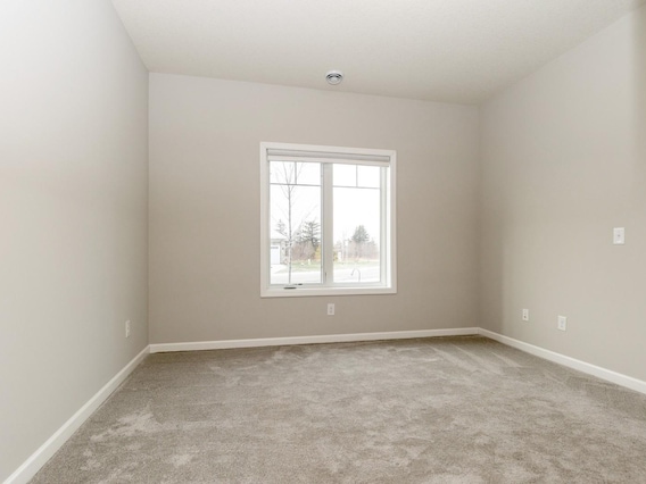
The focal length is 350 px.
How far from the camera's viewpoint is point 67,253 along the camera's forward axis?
176 cm

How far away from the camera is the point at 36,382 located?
4.96ft

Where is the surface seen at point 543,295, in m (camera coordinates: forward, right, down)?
(3.18, 1.97, 0.49)

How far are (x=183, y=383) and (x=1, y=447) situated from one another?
49.0 inches

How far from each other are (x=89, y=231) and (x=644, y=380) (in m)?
3.66

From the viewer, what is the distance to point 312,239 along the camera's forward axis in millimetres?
3760

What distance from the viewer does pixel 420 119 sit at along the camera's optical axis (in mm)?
3902

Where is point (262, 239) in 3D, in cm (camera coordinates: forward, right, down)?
(346, -61, -3)

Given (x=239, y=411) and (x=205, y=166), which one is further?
(x=205, y=166)

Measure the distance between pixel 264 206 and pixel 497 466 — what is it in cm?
272

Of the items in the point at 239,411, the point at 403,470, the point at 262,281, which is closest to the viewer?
the point at 403,470

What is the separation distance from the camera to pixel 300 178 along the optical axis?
3.71 metres

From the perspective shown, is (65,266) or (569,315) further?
(569,315)

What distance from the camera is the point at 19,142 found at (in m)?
1.39

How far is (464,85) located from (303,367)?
10.3ft

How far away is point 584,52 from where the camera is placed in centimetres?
282

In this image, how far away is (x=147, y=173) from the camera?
322 cm

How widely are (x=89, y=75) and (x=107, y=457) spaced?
2.03 meters

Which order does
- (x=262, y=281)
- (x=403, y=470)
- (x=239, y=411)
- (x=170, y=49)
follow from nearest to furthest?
(x=403, y=470) < (x=239, y=411) < (x=170, y=49) < (x=262, y=281)

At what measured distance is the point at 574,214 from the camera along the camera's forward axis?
289 centimetres

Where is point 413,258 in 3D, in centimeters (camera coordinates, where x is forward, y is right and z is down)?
(387, 99, 18)

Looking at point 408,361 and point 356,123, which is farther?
point 356,123

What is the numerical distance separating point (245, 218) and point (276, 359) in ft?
4.48
